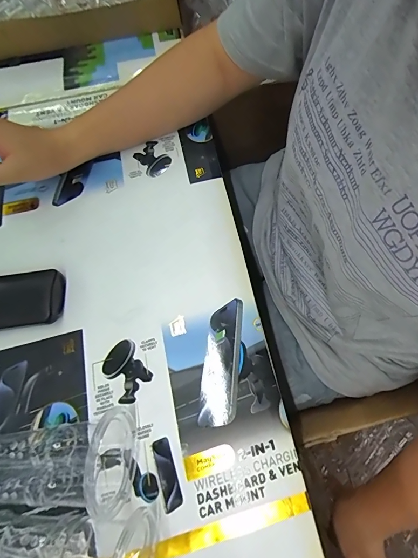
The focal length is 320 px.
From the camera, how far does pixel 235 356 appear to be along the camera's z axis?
0.329 metres

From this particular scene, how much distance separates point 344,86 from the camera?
0.750ft

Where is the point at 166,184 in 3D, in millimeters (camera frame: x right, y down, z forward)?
(-49, -118, 391)

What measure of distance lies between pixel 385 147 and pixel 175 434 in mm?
296

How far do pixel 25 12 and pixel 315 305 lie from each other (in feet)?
1.897

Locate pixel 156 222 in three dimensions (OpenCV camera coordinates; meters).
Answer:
(-0.059, -0.070, 0.381)

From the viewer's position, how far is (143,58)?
0.459m

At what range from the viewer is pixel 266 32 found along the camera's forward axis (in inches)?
11.63

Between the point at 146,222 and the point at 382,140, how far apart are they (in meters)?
0.263

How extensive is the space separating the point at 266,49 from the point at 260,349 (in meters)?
0.315

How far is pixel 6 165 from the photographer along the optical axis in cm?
34.1

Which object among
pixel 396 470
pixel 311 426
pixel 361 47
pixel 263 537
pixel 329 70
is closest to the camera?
pixel 361 47

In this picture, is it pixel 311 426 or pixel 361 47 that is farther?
pixel 311 426

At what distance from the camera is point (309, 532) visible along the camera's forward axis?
285 mm

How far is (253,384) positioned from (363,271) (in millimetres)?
148

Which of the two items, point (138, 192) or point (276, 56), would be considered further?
point (138, 192)

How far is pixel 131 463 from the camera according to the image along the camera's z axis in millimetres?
315

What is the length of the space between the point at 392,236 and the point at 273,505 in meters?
0.241

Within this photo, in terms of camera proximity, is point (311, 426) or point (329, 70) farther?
point (311, 426)

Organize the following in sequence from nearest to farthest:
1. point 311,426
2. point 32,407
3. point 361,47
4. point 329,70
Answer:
point 361,47
point 329,70
point 32,407
point 311,426

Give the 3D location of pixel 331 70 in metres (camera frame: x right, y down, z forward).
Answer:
(0.103, -0.175, 0.239)

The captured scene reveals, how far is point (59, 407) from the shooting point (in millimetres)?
339

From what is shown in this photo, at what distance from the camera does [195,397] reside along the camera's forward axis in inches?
12.78
